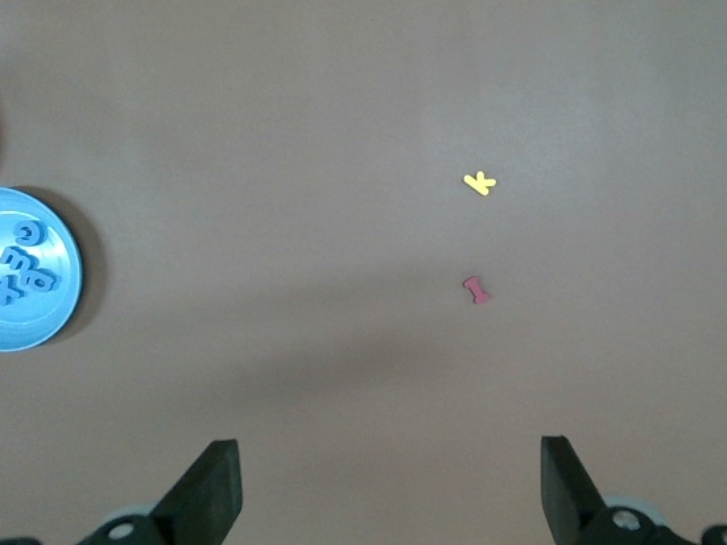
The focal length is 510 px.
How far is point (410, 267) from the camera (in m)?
0.611
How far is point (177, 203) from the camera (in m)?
0.612
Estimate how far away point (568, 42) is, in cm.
57.8
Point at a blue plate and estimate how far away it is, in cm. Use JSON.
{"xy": [40, 254], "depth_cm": 61.5}
